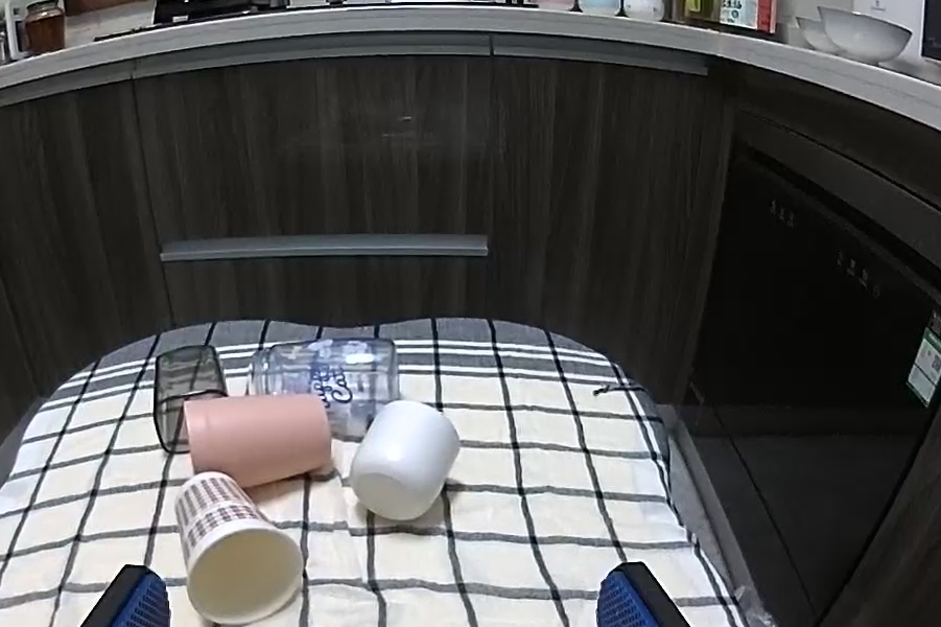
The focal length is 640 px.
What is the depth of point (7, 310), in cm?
118.1
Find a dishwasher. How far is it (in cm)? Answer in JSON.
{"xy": [833, 310], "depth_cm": 62.2}
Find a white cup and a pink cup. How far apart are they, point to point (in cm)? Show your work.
White cup: pixel (405, 459), depth ≈ 42.8 cm
Pink cup: pixel (259, 438), depth ≈ 46.0 cm
Difference in the image plane ≈ 10.5 cm
Depth difference = 46.0 - 42.8 = 3.2 cm
Total distance = √(difference in the image plane² + depth difference²) = √(10.5² + 3.2²) = 11.0 cm
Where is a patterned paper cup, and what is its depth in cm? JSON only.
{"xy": [235, 551], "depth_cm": 36.0}
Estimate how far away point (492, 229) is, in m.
1.040
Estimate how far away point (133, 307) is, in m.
1.175
